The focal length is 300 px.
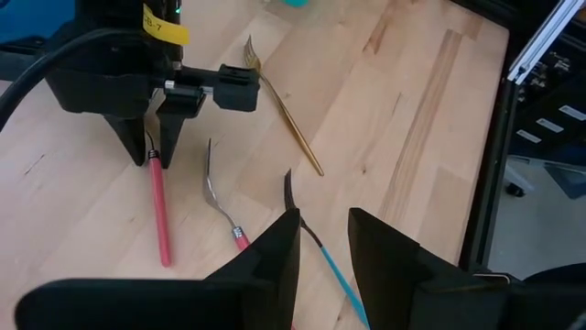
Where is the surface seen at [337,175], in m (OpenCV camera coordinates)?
(0.043, 0.008, 0.310)

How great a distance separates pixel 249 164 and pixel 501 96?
352mm

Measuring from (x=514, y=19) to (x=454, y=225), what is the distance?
0.359 metres

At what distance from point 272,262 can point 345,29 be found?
39.6 centimetres

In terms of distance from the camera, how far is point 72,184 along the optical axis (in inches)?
10.30

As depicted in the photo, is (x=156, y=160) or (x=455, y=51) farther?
(x=455, y=51)

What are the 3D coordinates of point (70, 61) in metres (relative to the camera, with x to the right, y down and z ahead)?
(-0.136, -0.064, 0.177)

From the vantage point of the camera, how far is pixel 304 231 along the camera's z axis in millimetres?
282

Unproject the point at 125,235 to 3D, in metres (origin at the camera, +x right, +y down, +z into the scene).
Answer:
(-0.146, 0.058, 0.253)

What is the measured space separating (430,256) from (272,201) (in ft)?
0.741

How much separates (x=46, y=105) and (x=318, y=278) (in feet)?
1.011

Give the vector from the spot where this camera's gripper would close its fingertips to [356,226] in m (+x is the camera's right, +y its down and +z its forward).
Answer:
(0.009, -0.001, -0.019)

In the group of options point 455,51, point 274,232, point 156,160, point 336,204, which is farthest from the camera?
point 455,51

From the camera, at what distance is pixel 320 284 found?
0.872ft

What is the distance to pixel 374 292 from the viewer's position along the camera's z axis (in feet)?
0.261

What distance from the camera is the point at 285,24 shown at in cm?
38.1

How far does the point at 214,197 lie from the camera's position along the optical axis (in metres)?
0.279

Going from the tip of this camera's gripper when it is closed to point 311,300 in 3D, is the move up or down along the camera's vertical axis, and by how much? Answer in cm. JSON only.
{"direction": "down", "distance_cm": 9.7}

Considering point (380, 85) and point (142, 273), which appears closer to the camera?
point (142, 273)

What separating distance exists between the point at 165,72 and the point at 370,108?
23.2 cm

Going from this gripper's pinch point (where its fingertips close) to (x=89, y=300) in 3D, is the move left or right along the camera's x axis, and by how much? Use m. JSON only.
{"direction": "left", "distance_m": 0.035}

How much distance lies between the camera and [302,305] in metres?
0.256

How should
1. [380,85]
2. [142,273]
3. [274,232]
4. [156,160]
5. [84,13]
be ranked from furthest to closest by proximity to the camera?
[380,85] > [156,160] > [142,273] > [84,13] > [274,232]

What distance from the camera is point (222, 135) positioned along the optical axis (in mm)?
305

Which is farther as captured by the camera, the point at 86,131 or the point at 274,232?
the point at 86,131

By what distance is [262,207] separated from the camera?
0.283 m

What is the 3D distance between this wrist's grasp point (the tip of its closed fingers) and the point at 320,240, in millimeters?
179
